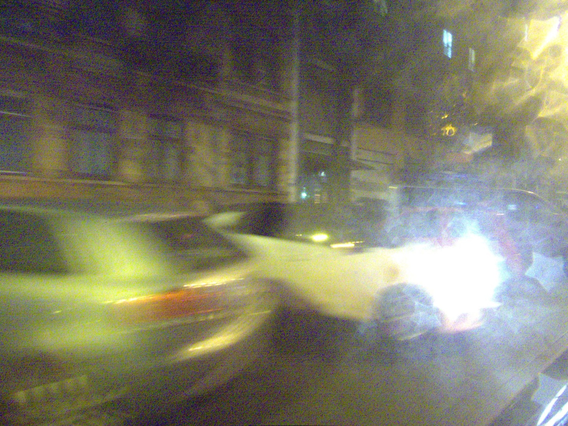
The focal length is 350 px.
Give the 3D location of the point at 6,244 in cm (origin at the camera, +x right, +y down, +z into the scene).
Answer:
(-170, 18, 222)

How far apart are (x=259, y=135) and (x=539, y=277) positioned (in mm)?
9877

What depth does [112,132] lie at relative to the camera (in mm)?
10393

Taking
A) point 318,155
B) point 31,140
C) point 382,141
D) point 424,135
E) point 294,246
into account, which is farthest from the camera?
point 424,135

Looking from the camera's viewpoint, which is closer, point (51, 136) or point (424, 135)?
point (51, 136)

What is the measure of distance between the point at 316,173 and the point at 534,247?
9566 mm

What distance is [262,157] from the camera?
15.7 metres

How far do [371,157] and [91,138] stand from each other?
12.8 meters

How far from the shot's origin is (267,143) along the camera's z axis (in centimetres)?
1533

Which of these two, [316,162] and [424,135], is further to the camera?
[424,135]

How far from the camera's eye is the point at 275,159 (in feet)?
46.3

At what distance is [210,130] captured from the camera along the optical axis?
12063 millimetres

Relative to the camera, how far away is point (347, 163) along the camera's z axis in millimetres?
14404

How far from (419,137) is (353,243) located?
1839 cm

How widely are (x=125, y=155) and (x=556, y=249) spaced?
1117cm

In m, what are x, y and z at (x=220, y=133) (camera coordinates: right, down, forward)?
(-2.20, -2.68, 12.42)

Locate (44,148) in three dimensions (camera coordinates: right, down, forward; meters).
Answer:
(-6.12, -1.60, 9.24)

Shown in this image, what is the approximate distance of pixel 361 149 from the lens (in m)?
17.4

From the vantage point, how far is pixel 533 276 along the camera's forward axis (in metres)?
7.44

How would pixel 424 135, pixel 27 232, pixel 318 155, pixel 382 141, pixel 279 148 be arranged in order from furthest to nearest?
pixel 424 135 > pixel 382 141 > pixel 318 155 > pixel 279 148 > pixel 27 232

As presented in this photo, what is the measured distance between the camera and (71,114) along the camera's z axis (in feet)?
38.4

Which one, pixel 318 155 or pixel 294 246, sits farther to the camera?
pixel 318 155

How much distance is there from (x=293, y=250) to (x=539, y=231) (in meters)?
6.32
